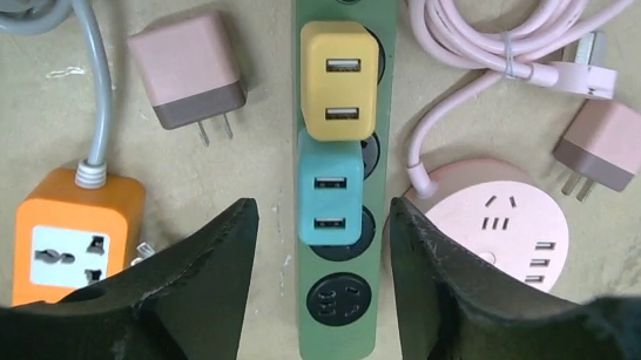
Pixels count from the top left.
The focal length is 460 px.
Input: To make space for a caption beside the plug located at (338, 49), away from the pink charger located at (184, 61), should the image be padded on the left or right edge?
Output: right
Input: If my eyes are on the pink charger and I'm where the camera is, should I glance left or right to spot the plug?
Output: right
